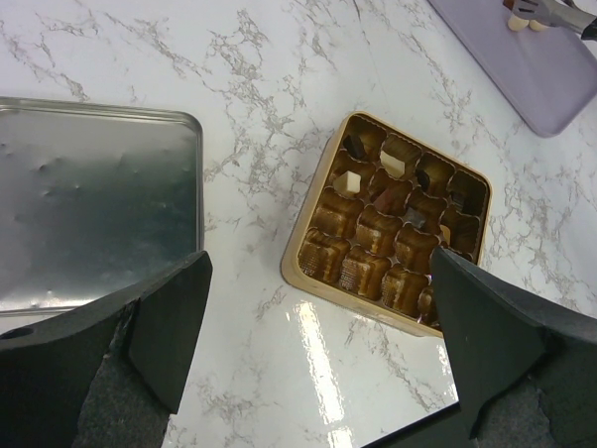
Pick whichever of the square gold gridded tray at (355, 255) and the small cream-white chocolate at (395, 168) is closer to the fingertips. The square gold gridded tray.
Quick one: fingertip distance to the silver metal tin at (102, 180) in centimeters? Around 28.2 cm.
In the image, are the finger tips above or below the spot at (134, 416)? Above.
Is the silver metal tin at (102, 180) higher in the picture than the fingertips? Yes.
